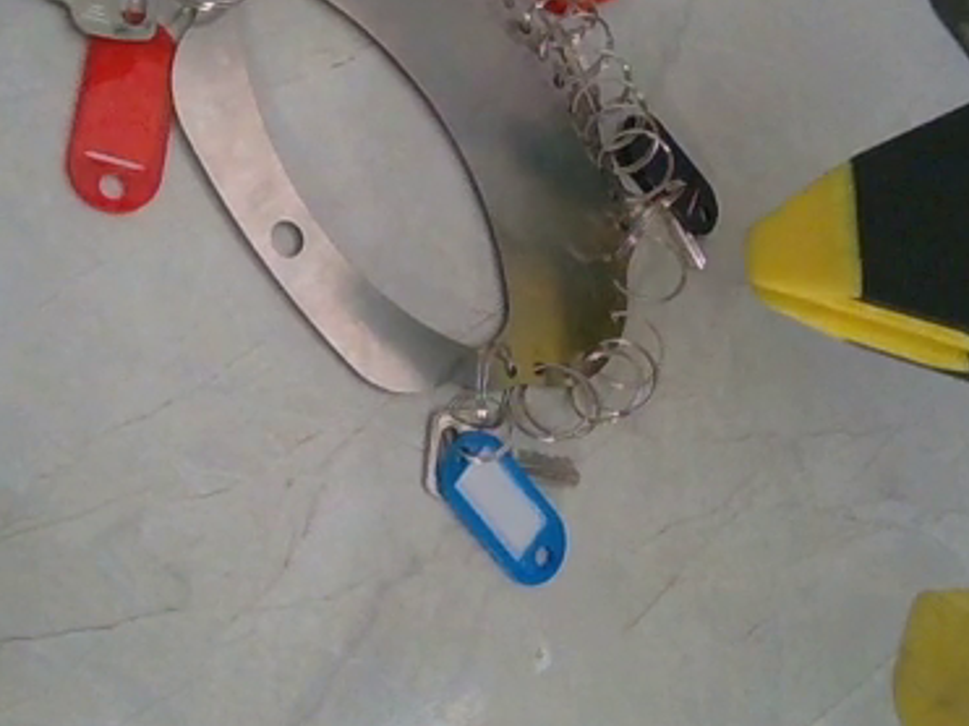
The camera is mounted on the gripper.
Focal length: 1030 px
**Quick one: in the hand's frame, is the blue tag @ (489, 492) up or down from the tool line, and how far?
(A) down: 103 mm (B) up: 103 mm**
(A) down: 103 mm

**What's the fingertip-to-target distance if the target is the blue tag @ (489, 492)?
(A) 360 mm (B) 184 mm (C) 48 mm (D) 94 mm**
(B) 184 mm

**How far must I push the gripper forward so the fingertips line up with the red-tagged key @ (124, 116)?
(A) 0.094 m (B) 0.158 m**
(B) 0.158 m

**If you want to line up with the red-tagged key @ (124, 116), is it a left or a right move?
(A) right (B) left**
(B) left

